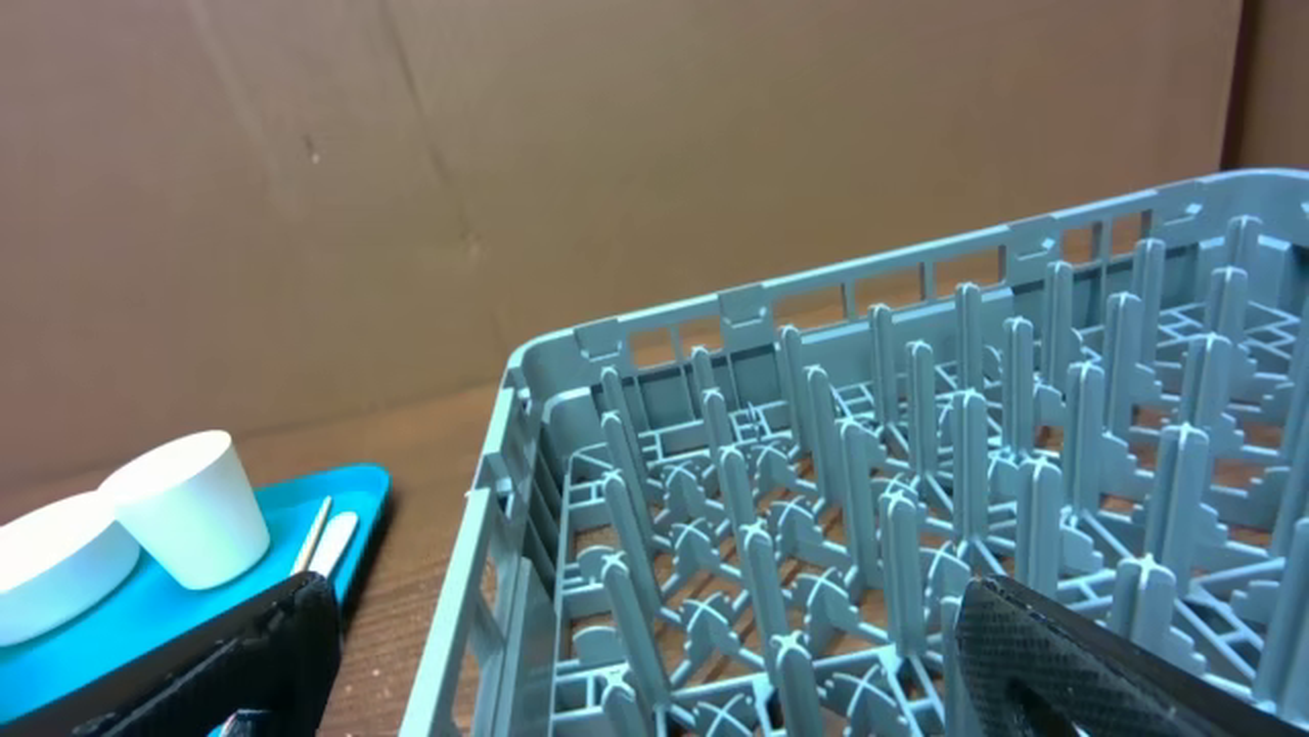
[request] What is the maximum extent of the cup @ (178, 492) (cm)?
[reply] 10.2cm
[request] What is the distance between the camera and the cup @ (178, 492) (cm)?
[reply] 39.3cm
